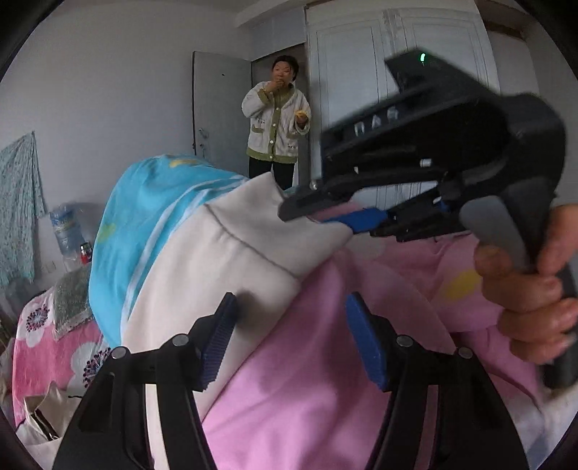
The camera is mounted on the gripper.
[request] What's the distance to the surface at column 208, row 352 from the camera position? Reply in plain English.
[reply] The camera sees the surface at column 208, row 352 at a depth of 6 cm.
[request] How distant is the surface at column 153, row 107 from the surface at column 202, row 127? Reply in plain English.
[reply] The segment joining the surface at column 202, row 127 and the surface at column 153, row 107 has a length of 48 cm.
[request] how far away is the surface at column 202, row 127 from the camera in this shot
Reply in plain English.
[reply] The range from the camera to the surface at column 202, row 127 is 163 cm.
[request] Which of these two is further from the camera: the surface at column 153, row 107, the surface at column 411, row 343? Reply in plain English.
[reply] Of the surface at column 153, row 107 and the surface at column 411, row 343, the one with the larger depth is the surface at column 153, row 107.
[request] How far off is the surface at column 196, row 346 from the surface at column 342, row 86? Reply in plain English.
[reply] The vector from the surface at column 342, row 86 to the surface at column 196, row 346 has a length of 188 cm.
[request] Let me know the depth of the surface at column 196, row 346. Reply in plain English.
[reply] The surface at column 196, row 346 is at a depth of 6 cm.
[request] What's the camera depth reading for the surface at column 373, row 86? Reply in plain English.
[reply] Measured from the camera, the surface at column 373, row 86 is 123 cm away.
